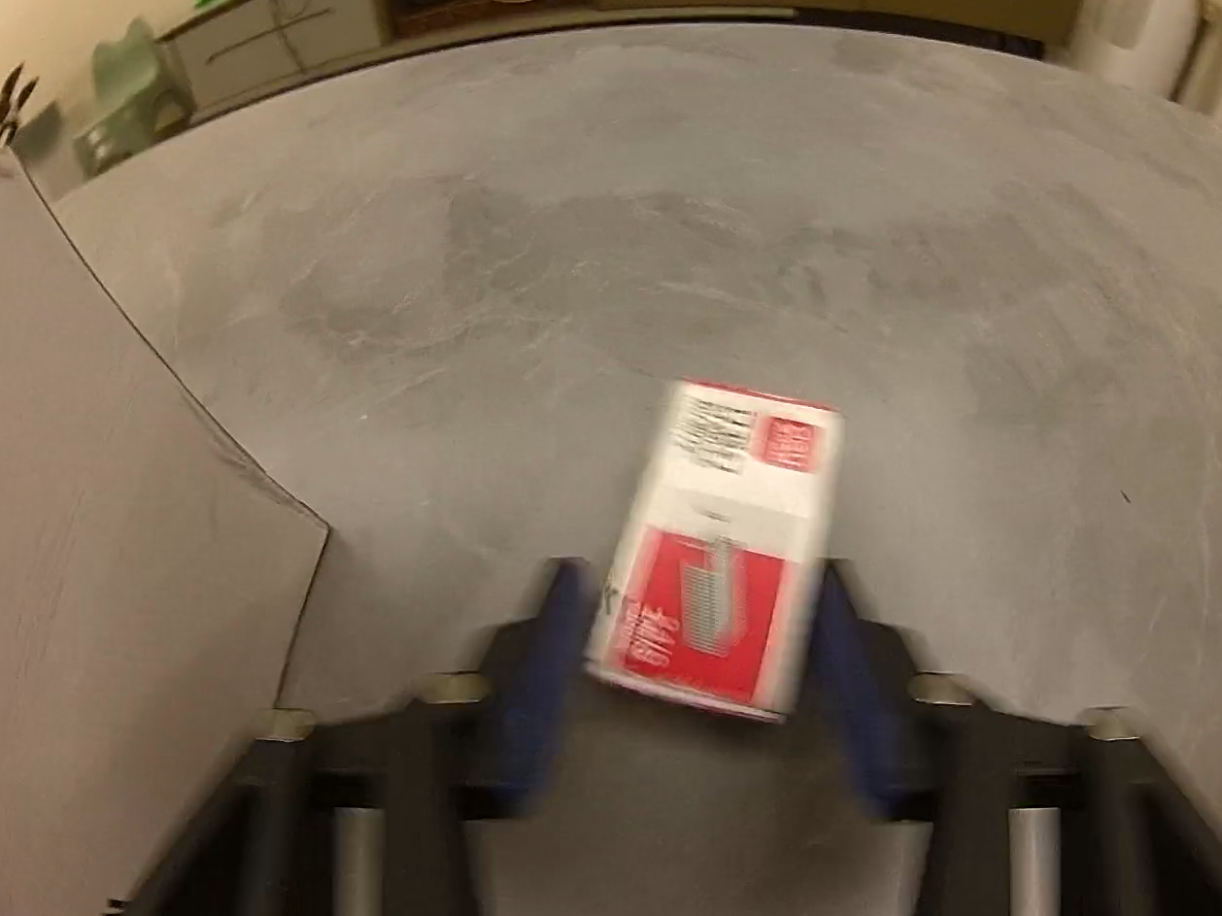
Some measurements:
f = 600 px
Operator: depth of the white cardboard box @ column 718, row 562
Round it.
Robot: Around 11 centimetres.
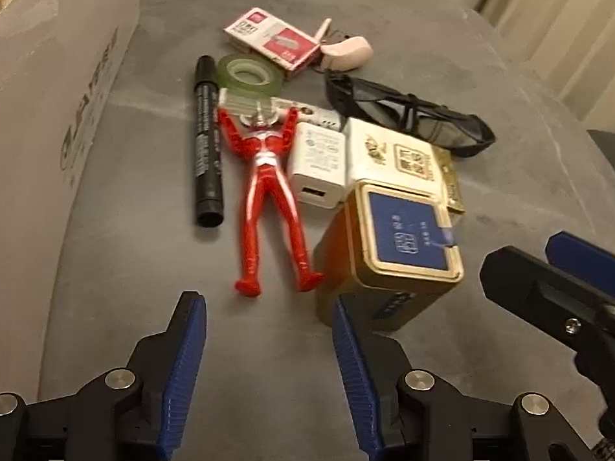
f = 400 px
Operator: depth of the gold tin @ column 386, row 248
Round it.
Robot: Around 15 centimetres.
